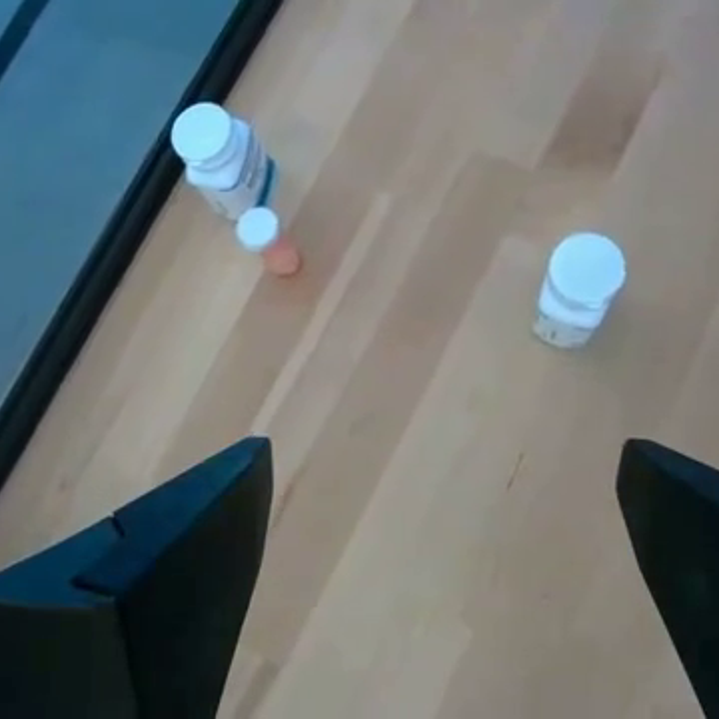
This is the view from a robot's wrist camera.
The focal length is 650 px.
If you stood behind the camera looking the way it points, which hand would be on the side of the small white-capped medicine bottle at 230,170: right or left? Answer: left
Compared with panning left, does panning the camera right carry less or more chance of the small white-capped medicine bottle at 230,170 blocking the middle of the view? Answer: less
